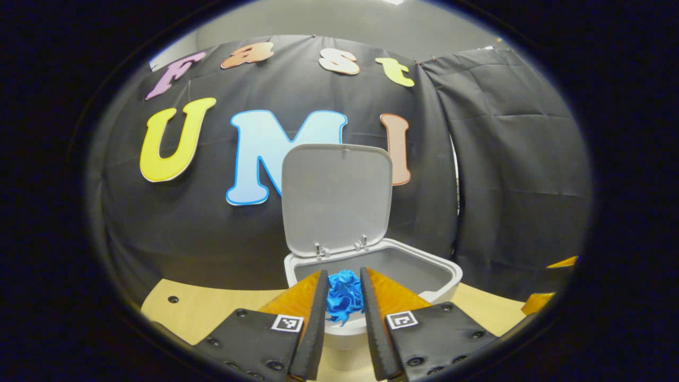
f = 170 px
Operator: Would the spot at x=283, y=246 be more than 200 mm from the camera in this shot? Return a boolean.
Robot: true
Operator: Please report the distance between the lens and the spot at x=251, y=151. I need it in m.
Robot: roughly 0.465 m
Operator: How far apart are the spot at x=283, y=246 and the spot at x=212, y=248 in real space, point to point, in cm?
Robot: roughly 26.3 cm
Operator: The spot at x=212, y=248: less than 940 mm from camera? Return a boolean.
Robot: true
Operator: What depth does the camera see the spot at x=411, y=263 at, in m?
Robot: roughly 0.264 m
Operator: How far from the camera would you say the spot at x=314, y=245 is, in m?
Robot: roughly 0.298 m
